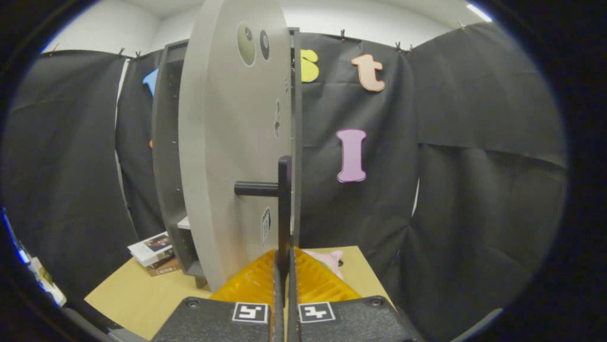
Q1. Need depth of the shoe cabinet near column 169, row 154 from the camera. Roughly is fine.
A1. 46 cm

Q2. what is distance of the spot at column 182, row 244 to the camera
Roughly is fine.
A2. 49 cm

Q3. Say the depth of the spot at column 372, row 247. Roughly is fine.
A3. 111 cm

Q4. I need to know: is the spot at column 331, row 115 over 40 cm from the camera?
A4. yes

